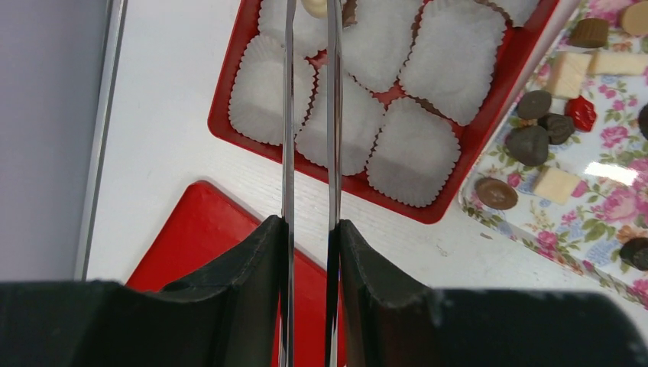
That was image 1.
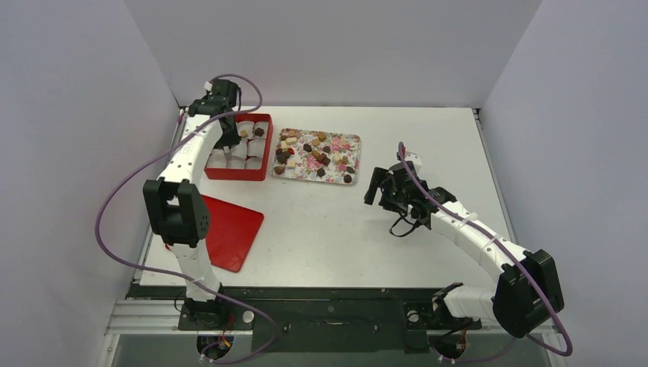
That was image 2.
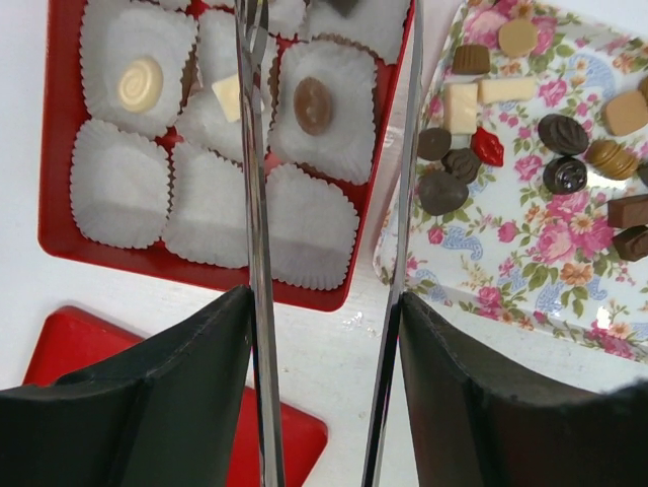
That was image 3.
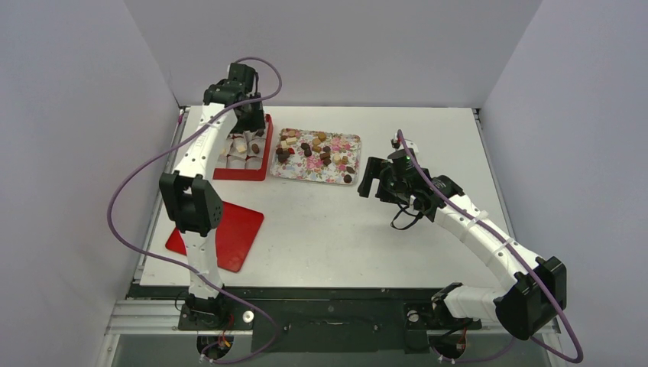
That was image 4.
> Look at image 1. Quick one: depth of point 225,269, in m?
0.086 metres
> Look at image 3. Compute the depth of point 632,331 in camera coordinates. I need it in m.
0.344 metres
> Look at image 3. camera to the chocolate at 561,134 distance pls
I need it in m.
0.294 metres
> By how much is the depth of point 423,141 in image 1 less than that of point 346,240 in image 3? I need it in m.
0.046 metres
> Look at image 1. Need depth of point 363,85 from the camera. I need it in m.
0.281 metres
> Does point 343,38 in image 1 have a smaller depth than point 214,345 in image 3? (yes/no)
no
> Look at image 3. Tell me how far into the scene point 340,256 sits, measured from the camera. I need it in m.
0.333 metres
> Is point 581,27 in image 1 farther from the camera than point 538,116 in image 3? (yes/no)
no
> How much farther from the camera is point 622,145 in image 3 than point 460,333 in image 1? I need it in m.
0.278 metres
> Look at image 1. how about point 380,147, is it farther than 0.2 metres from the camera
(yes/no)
yes
